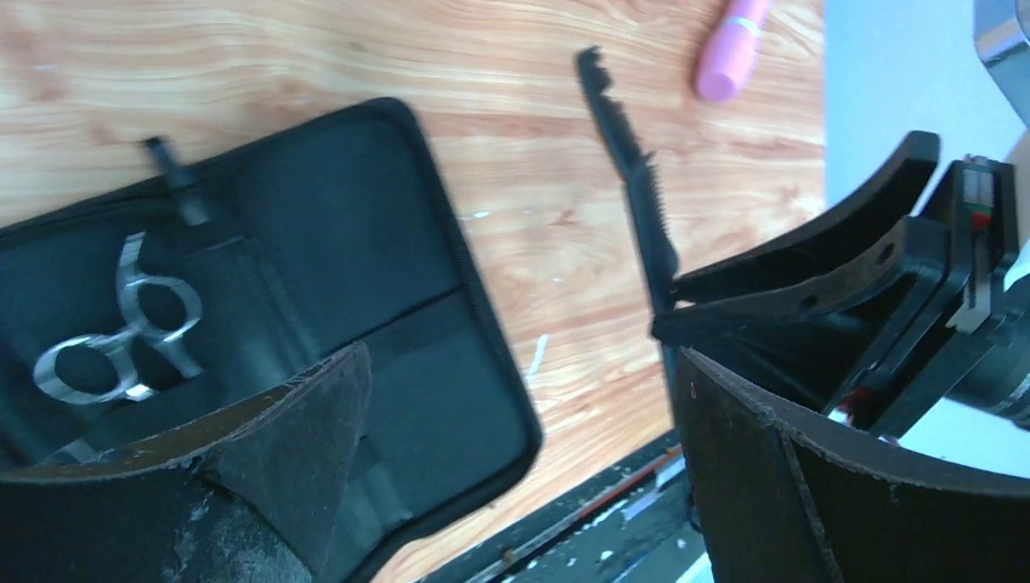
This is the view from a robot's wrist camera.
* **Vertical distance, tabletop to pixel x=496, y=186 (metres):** 0.000
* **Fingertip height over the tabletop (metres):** 0.153
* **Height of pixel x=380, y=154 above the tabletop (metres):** 0.033
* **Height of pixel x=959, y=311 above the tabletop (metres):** 0.237
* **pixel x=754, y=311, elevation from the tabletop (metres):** 0.173
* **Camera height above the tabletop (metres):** 0.264
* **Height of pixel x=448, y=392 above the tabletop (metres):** 0.029
